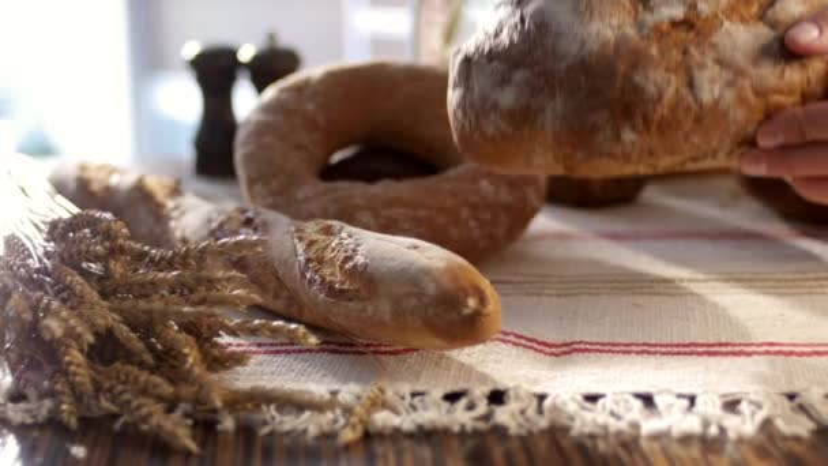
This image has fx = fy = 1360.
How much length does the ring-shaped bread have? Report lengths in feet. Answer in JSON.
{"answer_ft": 0.9}
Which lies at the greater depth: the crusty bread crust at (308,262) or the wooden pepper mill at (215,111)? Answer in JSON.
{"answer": "wooden pepper mill"}
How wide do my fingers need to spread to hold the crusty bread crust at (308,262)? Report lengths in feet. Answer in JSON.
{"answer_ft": 0.2}
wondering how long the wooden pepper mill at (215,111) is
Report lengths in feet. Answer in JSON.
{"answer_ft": 0.5}
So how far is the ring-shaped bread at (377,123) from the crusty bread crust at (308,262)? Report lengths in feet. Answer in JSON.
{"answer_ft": 1.0}
